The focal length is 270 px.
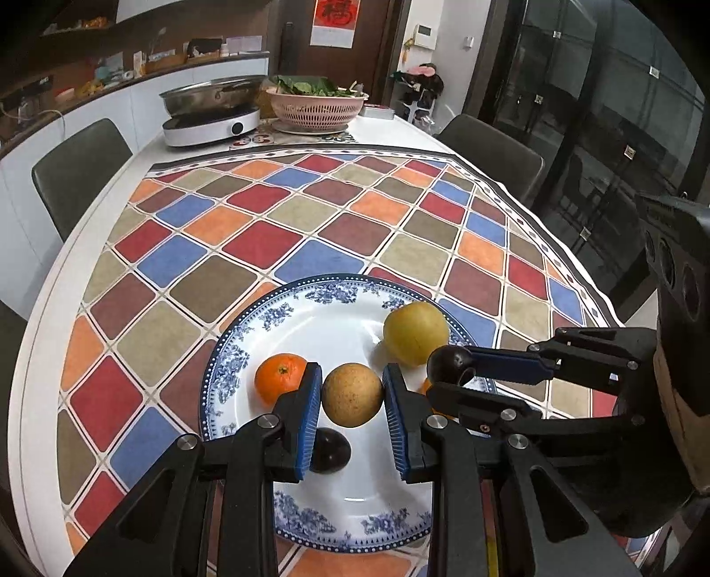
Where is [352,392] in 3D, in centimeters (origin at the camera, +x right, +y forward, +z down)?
(0.0, 10.4, 3.6)

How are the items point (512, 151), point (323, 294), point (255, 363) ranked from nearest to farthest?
point (255, 363) → point (323, 294) → point (512, 151)

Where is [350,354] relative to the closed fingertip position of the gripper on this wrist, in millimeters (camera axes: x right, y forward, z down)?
(-1, 75, 6)

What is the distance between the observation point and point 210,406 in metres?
0.154

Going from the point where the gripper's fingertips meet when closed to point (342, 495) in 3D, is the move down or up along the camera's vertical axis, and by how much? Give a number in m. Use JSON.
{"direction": "down", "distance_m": 0.085}

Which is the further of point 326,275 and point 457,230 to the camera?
point 457,230

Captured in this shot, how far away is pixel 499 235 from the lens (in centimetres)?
36.9

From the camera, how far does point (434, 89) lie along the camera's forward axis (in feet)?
4.759

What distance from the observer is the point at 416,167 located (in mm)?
493

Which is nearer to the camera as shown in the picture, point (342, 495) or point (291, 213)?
point (342, 495)

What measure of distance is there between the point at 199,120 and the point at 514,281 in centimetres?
66.3

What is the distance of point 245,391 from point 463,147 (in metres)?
0.806

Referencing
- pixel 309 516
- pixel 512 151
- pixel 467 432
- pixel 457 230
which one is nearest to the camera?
pixel 467 432

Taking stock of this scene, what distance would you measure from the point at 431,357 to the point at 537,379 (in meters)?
0.062

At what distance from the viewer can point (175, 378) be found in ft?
0.566

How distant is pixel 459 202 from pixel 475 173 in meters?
0.220

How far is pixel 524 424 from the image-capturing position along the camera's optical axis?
0.083m

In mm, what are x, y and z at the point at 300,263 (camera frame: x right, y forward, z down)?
(-51, 267, -38)

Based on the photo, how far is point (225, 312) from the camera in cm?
21.8

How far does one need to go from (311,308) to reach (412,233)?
0.177 m

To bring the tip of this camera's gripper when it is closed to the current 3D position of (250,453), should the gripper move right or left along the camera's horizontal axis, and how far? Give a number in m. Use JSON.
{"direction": "left", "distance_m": 0.028}

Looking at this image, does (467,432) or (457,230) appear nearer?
(467,432)

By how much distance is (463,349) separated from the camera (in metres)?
0.136

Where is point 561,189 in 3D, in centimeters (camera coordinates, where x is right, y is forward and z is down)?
(107.6, 100.6, -57.6)

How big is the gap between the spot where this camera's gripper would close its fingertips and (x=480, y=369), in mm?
74

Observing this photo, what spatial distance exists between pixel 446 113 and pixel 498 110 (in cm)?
40.7

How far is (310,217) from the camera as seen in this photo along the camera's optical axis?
32.1cm
